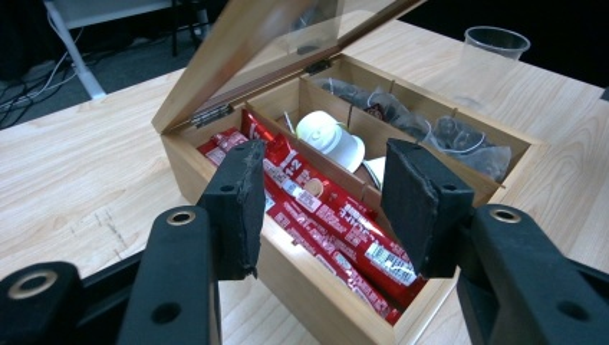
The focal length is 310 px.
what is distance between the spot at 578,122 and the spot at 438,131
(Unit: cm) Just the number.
28.2
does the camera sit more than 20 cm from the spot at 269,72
yes
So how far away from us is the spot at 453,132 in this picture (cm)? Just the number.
27.6
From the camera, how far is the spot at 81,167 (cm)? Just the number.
32.2
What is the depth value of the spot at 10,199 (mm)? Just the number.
290
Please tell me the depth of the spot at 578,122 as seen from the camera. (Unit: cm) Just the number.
41.7
